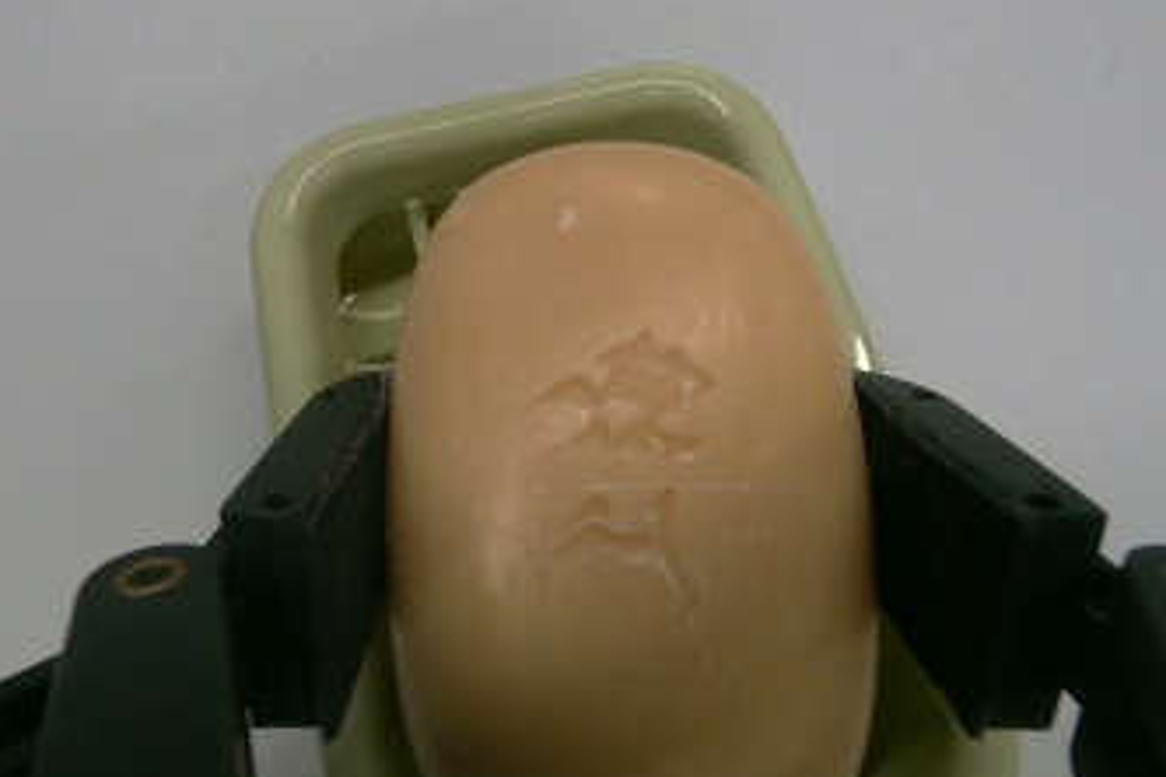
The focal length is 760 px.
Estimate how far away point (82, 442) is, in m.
0.138
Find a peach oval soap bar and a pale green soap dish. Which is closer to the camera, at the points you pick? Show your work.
Peach oval soap bar: pixel (635, 614), depth: about 7.2 cm
Pale green soap dish: pixel (355, 197), depth: about 12.3 cm
Comparison: 7.2 < 12.3
Answer: peach oval soap bar
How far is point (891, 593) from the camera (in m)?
0.084
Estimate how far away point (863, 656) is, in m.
0.079
